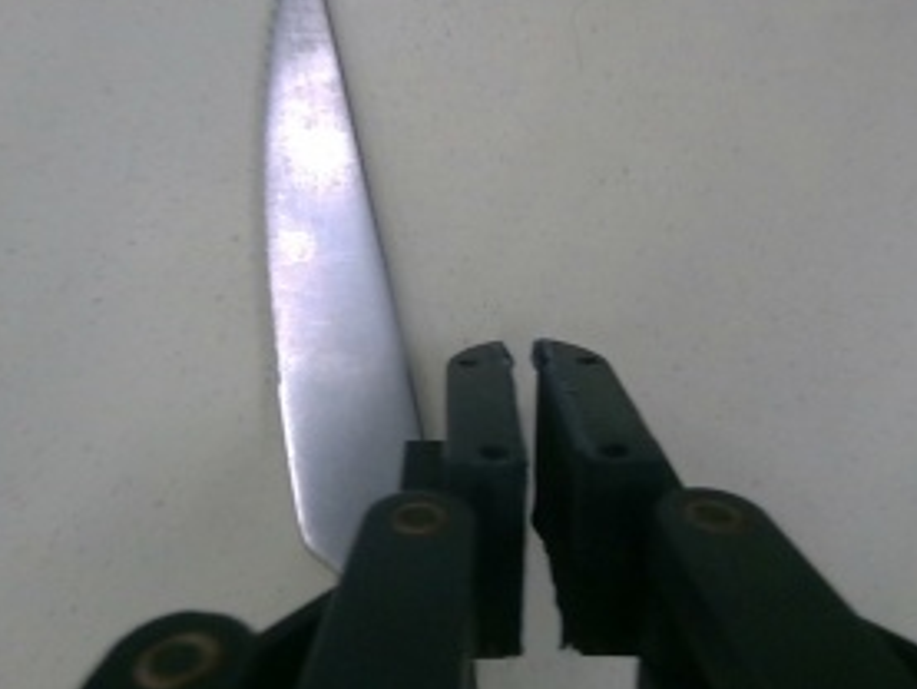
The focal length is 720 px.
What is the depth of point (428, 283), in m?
0.122
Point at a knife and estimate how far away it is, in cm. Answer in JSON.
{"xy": [342, 369], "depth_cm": 10.4}
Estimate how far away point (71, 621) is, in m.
0.108
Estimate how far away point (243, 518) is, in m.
0.114
